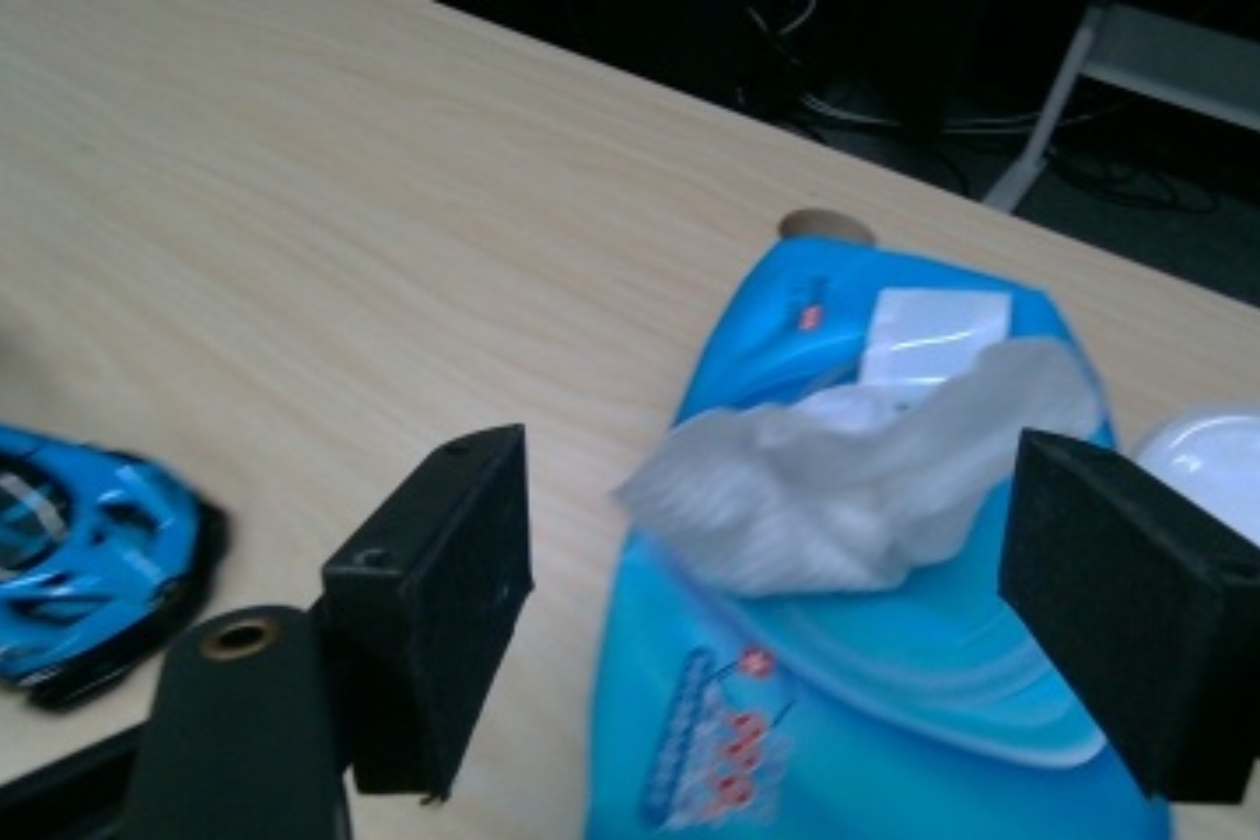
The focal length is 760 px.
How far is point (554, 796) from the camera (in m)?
0.20
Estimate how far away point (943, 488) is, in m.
0.18
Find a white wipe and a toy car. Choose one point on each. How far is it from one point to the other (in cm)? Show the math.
White wipe: pixel (792, 505), depth ≈ 18.1 cm
Toy car: pixel (89, 540), depth ≈ 20.8 cm
Gap across the image ≈ 19.0 cm
Depth gap = 20.8 - 18.1 = 2.7 cm
Straight-line distance = √(gap across the image² + depth gap²) = √(19.0² + 2.7²) = 19.2 cm
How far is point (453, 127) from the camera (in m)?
0.42
